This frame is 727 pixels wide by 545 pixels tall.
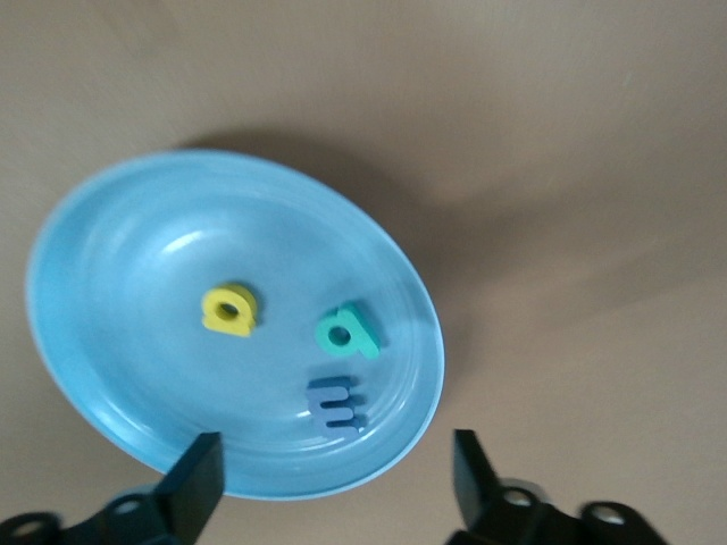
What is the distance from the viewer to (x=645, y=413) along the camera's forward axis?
23.4 cm

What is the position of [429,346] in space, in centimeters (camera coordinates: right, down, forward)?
(2.9, 3.2, 20.2)

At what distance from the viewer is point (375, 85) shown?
0.565 feet

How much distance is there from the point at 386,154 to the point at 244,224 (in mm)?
70

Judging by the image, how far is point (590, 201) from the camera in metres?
0.186

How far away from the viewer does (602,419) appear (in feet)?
0.781

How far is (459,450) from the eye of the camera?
0.137 m

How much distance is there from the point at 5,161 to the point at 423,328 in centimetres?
20.6

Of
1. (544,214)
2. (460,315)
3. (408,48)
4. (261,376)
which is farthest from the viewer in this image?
(261,376)

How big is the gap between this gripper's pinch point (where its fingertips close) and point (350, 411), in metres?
0.073

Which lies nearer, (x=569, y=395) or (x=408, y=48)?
(x=408, y=48)

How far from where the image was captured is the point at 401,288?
0.640 ft

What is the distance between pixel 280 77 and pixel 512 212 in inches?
4.40

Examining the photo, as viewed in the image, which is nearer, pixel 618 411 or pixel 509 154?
pixel 509 154

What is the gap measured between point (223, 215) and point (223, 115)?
0.042 m

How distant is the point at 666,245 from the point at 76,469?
375 mm

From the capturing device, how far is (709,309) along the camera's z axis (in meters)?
0.203

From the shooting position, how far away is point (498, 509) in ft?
0.341

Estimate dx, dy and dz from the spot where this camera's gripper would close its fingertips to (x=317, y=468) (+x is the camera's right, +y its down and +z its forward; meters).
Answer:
(-0.018, 0.048, 0.090)

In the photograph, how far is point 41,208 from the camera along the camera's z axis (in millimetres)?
210

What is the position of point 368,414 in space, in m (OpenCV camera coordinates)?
(0.001, 0.075, 0.239)

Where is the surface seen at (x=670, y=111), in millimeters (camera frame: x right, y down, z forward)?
(117, -64, 167)

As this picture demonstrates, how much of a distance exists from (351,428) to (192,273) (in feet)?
0.386

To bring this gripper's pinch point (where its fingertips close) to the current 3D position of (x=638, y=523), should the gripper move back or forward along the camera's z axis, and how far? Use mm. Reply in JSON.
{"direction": "back", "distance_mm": 68}

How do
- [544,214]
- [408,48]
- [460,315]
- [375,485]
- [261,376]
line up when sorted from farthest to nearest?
[375,485], [261,376], [460,315], [544,214], [408,48]

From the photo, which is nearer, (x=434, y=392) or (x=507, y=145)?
(x=507, y=145)

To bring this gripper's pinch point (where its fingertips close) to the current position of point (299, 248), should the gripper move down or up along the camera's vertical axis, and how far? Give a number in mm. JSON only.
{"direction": "up", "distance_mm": 76}
